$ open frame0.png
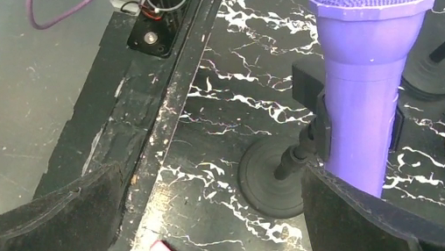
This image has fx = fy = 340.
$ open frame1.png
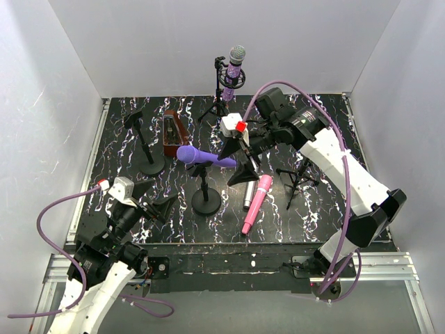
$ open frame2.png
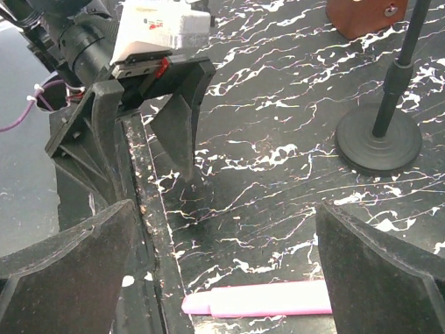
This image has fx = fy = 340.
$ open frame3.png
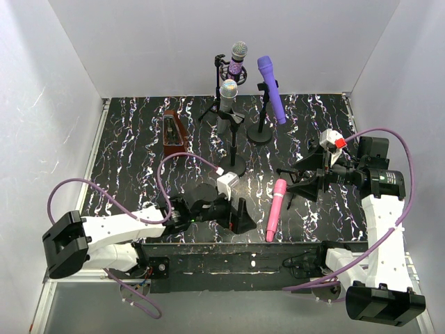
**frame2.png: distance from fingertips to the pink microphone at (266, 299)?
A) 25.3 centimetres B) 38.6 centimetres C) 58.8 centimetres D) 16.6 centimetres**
A

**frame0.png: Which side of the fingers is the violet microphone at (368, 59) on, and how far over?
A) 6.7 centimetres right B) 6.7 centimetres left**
A

